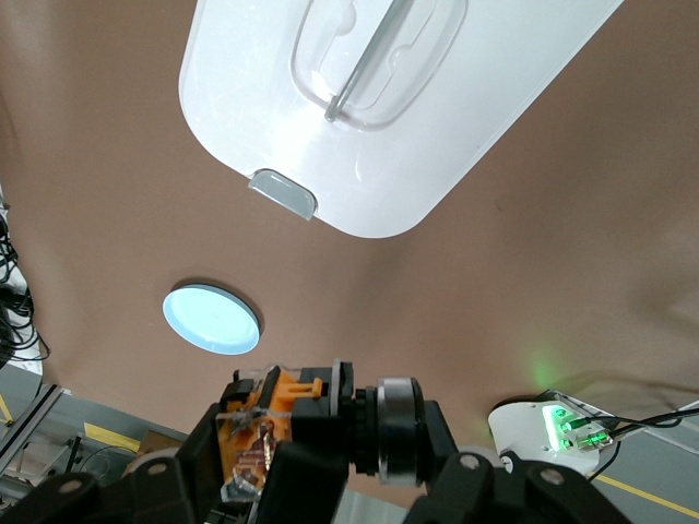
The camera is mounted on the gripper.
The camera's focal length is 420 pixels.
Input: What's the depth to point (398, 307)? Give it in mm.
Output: 692 millimetres
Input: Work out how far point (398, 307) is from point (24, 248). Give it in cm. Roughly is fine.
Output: 69 centimetres
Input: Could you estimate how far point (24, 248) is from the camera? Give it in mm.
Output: 769 millimetres
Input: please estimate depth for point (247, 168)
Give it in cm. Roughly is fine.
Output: 38 centimetres
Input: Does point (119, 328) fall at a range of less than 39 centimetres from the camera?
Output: no
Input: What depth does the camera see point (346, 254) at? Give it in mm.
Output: 636 millimetres
